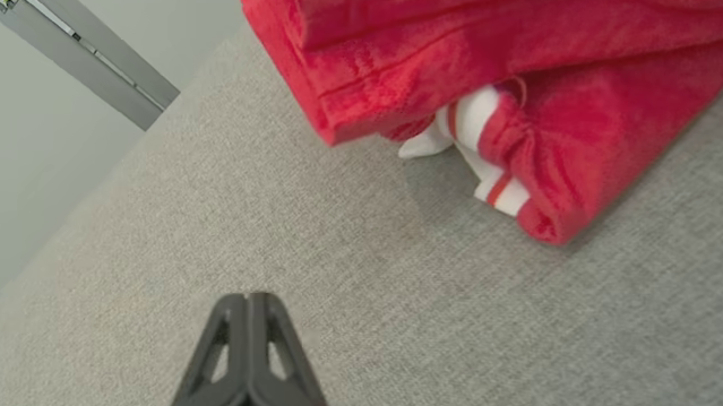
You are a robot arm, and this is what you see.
Prompt: the depth at the garment at (558,5), in cm?
Response: Approximately 14.7 cm.

Prompt: In this image, is pixel (195,111) over 13 cm away from the camera?
Response: Yes.

Prompt: Which is farther away in this picture, pixel (276,152) or pixel (485,353)?
Response: Pixel (276,152).

